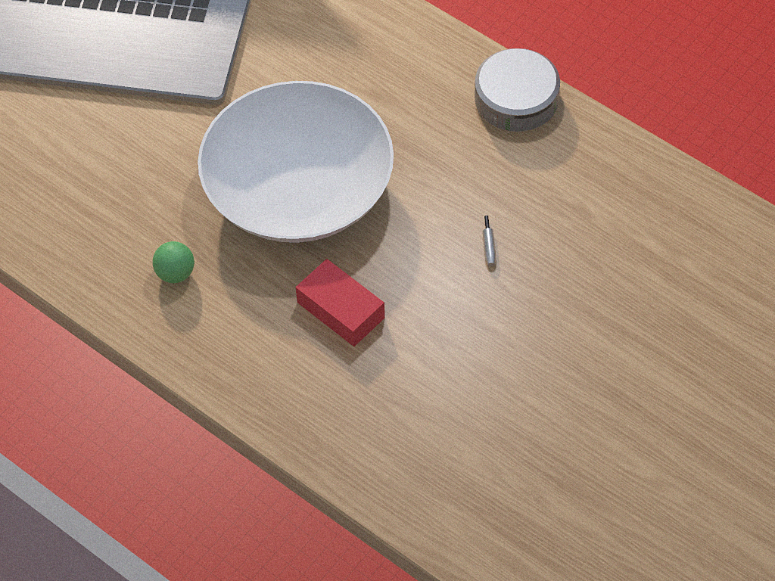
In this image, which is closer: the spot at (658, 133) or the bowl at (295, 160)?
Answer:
the bowl at (295, 160)
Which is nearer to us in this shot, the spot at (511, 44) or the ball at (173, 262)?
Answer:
the ball at (173, 262)
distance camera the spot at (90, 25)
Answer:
2.13 meters
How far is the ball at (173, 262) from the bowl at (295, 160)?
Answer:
0.18 meters
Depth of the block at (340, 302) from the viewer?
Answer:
1.92 meters
